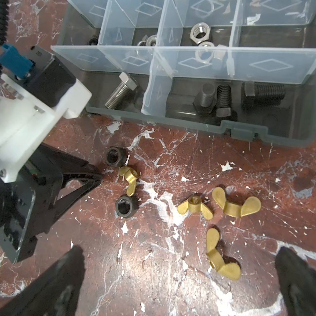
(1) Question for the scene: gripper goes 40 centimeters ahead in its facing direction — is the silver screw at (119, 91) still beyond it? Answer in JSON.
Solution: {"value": false}
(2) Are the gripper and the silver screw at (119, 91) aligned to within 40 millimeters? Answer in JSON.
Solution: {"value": false}
